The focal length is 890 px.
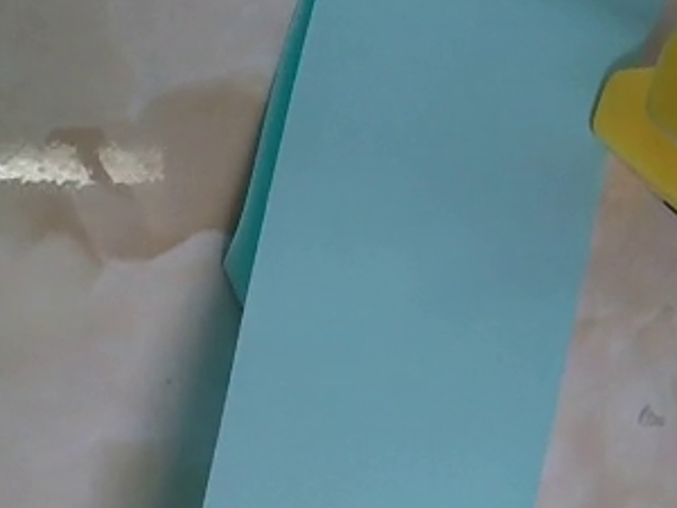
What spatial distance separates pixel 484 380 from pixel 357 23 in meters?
0.083

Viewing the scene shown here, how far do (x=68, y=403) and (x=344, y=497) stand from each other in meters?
0.064

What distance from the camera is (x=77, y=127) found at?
0.415 ft

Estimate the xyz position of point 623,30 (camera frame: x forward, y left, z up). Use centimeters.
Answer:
(21.0, -6.6, 5.2)

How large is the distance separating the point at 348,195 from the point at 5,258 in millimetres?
63

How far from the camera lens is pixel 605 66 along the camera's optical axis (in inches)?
8.16

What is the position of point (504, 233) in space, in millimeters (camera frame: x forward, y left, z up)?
(192, -35, 4)

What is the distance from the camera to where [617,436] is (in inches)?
9.25

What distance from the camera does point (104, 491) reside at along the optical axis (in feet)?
0.452

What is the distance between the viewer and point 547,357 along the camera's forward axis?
20.9 centimetres

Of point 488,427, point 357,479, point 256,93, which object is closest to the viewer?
point 256,93

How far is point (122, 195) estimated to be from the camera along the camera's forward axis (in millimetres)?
133

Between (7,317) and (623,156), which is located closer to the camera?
(7,317)

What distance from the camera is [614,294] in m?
0.224

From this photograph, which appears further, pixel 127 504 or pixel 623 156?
pixel 623 156

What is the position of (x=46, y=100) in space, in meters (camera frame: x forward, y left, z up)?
(0.123, 0.041, 0.021)

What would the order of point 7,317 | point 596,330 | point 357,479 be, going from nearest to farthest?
point 7,317
point 357,479
point 596,330

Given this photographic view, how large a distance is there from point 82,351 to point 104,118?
35mm

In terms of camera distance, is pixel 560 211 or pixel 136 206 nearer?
pixel 136 206

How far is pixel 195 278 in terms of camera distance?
143 mm

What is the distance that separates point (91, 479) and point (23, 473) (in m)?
0.011

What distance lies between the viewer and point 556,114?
198mm

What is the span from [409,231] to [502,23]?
1.84 inches
